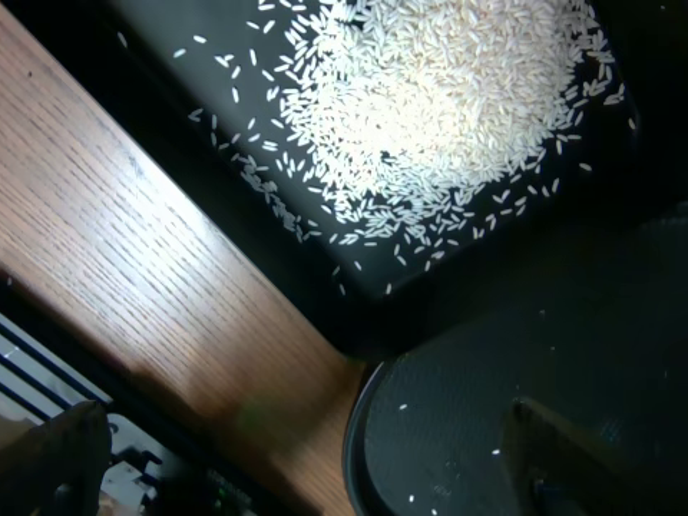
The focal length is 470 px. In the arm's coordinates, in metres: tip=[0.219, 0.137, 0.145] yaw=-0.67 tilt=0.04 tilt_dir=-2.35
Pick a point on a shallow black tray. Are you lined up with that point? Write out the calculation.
Shallow black tray: pixel (154, 72)
Where the gripper would land: (308, 178)
Error right in the image ≈ -0.071 m
Error up in the image ≈ 0.050 m
Image right, in the arm's axes = (cos(yaw), sin(yaw)) = (cos(-0.67), sin(-0.67)) = (0.784, -0.621)
Image up, in the arm's axes = (-sin(yaw), cos(yaw)) = (0.621, 0.784)
Move = error right × image right + error up × image up = -0.071 × (0.784, -0.621) + 0.050 × (0.621, 0.784) = (-0.025, 0.083) m
Goal = tip + move = (0.219, 0.137) + (-0.025, 0.083) = (0.194, 0.220) m
Distance to move = √((-0.025)² + 0.083²) = 0.087 m
Lined up (within 0.02 m)? 0.087 ≥ 0.02, so no
